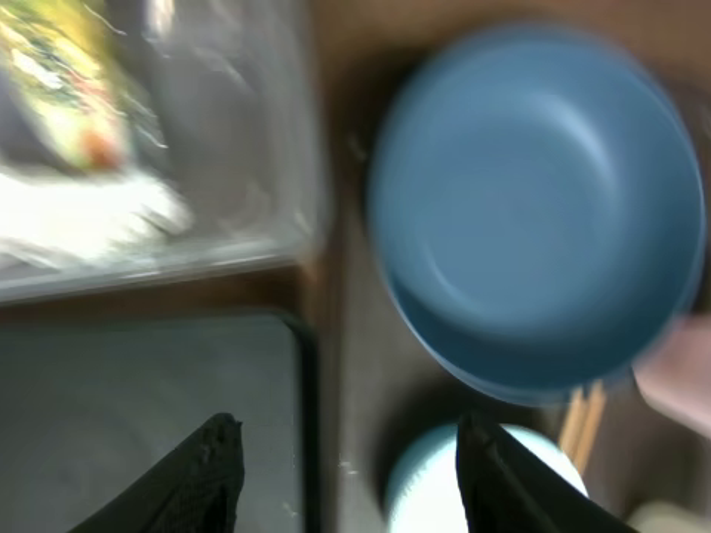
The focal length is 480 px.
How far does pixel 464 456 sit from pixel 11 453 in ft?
0.873

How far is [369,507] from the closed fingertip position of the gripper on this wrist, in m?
0.228

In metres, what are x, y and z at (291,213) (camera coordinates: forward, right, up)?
(0.279, -0.038, 0.030)

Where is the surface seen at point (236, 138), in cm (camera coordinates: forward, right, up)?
(27.2, -6.8, 7.3)

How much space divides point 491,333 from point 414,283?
59 millimetres

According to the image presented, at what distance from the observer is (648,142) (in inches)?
11.38

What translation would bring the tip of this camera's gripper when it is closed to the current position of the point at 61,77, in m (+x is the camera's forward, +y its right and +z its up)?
(0.099, -0.118, 0.112)

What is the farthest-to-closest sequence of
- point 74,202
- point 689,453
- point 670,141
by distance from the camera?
1. point 689,453
2. point 670,141
3. point 74,202

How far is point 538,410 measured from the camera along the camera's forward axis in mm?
315

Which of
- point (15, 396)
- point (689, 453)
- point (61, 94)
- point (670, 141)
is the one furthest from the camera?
point (689, 453)

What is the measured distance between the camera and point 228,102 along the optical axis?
271 millimetres

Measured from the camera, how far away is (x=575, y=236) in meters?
0.314

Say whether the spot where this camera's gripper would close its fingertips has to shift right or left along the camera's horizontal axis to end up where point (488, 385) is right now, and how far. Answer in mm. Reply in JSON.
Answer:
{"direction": "right", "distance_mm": 72}

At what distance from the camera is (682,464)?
339mm

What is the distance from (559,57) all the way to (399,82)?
9.1cm

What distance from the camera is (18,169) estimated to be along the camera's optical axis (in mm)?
237

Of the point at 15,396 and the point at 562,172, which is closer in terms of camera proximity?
the point at 15,396

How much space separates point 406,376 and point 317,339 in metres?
0.060

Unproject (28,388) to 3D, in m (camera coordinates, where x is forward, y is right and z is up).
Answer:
(0.250, -0.175, -0.065)

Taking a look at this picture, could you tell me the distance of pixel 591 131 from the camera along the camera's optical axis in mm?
302

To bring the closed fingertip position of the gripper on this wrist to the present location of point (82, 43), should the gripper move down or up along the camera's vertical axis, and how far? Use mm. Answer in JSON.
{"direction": "up", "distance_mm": 124}

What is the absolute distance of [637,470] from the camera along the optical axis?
332 millimetres

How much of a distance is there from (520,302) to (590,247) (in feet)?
0.193

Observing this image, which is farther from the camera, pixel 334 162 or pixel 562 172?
pixel 562 172

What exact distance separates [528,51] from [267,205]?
0.170 metres

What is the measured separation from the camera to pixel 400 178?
275 millimetres
